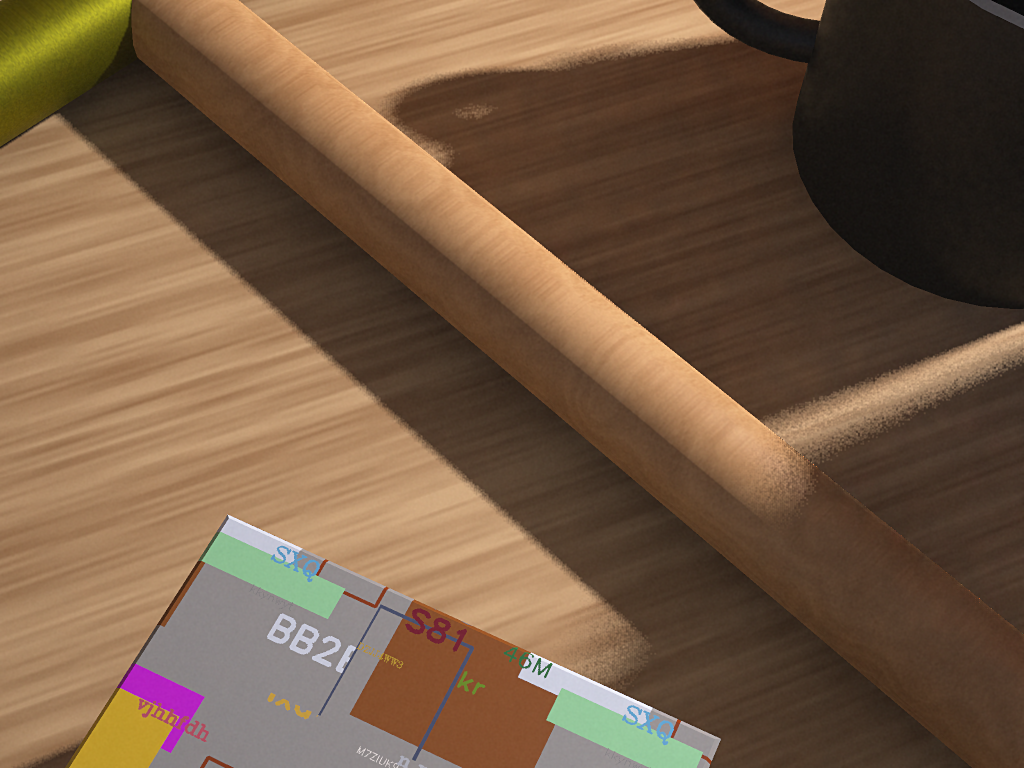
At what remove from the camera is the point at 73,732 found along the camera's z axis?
0.315 meters

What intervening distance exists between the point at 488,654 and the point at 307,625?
0.028 m

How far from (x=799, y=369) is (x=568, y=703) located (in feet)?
0.435

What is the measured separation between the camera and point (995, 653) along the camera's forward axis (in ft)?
1.002

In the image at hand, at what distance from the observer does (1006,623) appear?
31.3cm

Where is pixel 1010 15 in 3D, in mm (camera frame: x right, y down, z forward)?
(92, -68, 314)

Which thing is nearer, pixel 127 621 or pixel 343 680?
pixel 343 680

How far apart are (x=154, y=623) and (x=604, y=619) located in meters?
0.087

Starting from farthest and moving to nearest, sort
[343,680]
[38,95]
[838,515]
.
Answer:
[38,95]
[838,515]
[343,680]

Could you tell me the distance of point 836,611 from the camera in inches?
12.39

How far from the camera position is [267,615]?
26.2 cm

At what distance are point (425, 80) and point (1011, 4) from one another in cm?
14.5

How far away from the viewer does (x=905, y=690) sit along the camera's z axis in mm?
311

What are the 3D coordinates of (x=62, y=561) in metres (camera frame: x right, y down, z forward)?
(-0.088, 0.035, 0.333)

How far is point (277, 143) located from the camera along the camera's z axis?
1.208 ft

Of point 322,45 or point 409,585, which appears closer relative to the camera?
point 409,585

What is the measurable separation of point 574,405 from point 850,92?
0.297 ft

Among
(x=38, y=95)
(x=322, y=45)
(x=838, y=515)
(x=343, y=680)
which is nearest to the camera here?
(x=343, y=680)

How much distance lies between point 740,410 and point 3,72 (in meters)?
0.175

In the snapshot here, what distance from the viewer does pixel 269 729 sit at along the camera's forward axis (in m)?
0.252

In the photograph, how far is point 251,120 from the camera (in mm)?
371

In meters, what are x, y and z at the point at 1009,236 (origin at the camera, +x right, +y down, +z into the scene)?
(0.104, -0.031, 0.357)

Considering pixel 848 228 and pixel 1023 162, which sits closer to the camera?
pixel 1023 162
